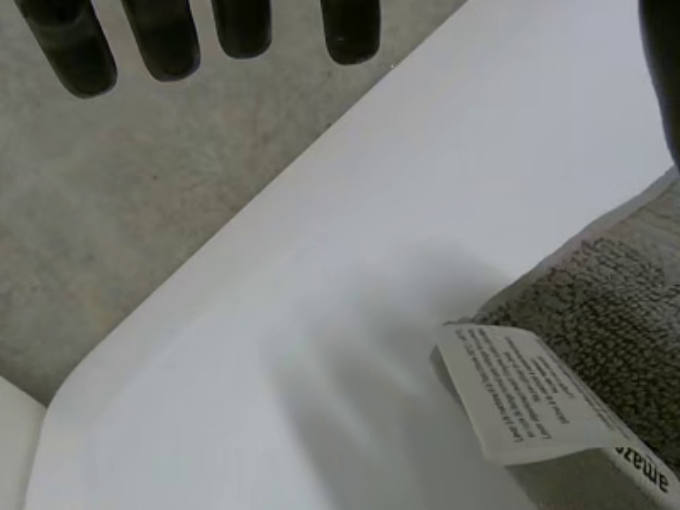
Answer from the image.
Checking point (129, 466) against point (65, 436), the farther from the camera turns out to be point (65, 436).
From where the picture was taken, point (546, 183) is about 28.7 cm away.
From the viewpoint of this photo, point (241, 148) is 56.2 cm away.
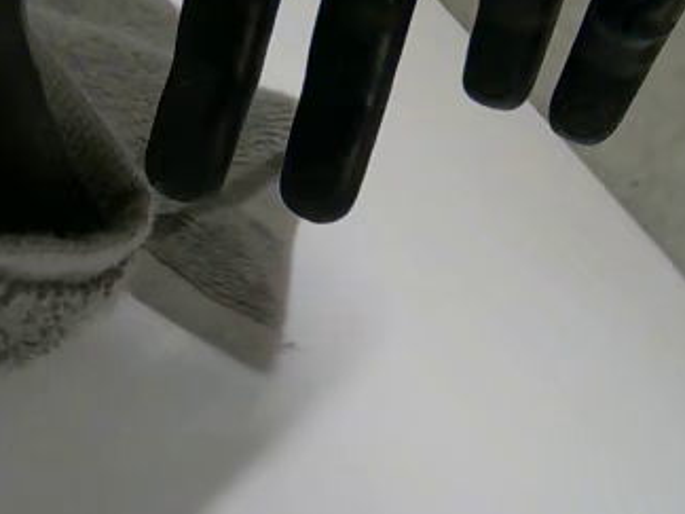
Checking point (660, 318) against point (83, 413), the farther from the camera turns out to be point (660, 318).
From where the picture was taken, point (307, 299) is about 31.0 cm away.
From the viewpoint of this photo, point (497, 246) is 46.3 cm away.
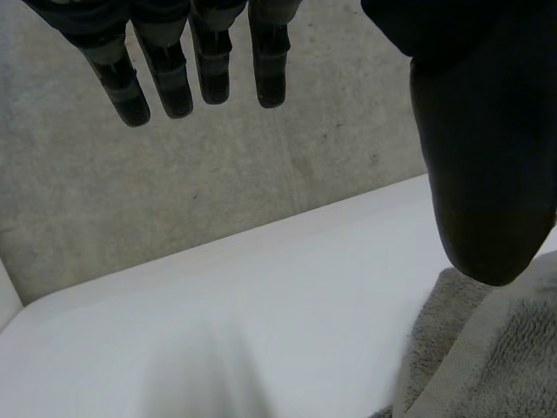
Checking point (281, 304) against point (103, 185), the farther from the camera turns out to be point (103, 185).
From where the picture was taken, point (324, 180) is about 78.0 cm away.
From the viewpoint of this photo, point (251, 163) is 72.2 cm away.
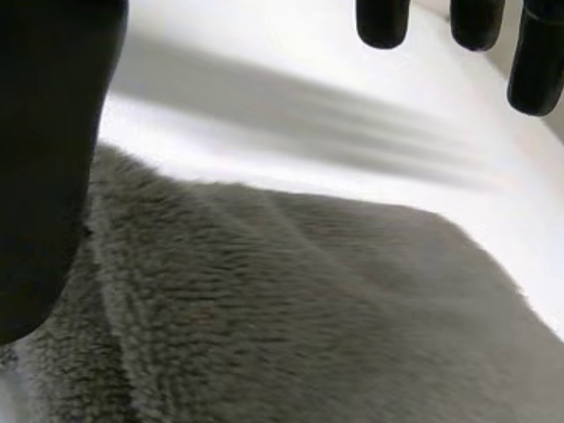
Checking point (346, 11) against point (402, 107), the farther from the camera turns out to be point (346, 11).
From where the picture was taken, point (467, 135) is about 59.9 cm away.
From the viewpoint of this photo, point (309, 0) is 64.8 cm away.
